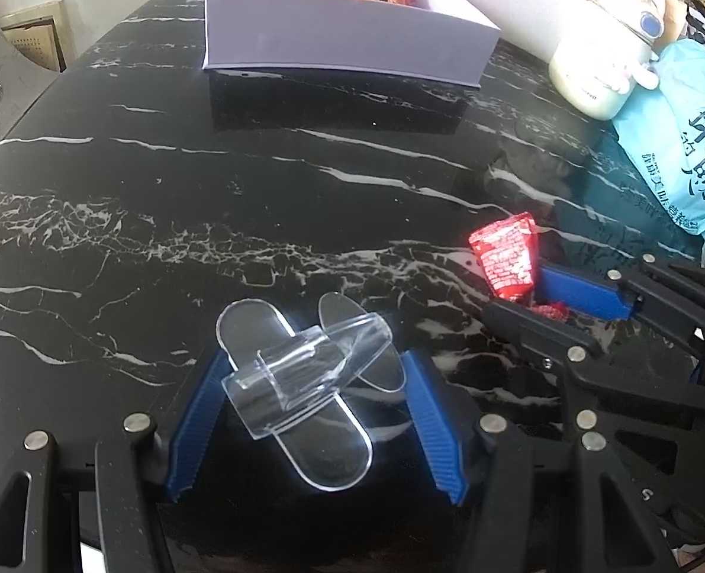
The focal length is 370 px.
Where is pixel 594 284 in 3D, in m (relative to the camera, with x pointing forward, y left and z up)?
(0.143, -0.113, -0.002)

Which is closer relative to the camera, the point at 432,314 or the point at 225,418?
the point at 225,418

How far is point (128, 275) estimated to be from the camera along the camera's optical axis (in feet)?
0.42

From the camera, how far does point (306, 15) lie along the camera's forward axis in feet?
0.61

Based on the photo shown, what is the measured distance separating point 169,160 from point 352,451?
0.16 m

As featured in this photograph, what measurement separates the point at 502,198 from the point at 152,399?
20.5cm

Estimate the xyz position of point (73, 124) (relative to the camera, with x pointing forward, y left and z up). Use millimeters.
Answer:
(159, 171, 97)

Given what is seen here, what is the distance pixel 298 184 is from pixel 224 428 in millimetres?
115

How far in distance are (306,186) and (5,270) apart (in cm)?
15.8

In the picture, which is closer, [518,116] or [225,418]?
[225,418]

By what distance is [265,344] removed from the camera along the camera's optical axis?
0.425ft

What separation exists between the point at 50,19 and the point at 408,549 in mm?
1071

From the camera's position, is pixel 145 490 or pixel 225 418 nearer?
pixel 145 490

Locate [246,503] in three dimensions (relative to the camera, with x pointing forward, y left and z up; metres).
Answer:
(0.103, 0.033, -0.074)

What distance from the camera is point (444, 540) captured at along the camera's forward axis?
0.11 metres

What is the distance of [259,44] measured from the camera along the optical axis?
0.20 m

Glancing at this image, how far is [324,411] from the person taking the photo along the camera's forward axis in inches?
4.89

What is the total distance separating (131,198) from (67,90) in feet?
0.46

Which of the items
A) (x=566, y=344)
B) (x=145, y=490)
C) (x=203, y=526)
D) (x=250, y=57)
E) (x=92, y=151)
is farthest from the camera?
(x=250, y=57)

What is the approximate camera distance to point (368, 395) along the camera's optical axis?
5.16 inches

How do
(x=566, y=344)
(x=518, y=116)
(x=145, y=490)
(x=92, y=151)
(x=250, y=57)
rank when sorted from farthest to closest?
(x=518, y=116)
(x=250, y=57)
(x=92, y=151)
(x=566, y=344)
(x=145, y=490)

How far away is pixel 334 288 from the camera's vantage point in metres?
0.15

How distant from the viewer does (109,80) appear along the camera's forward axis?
18.3cm
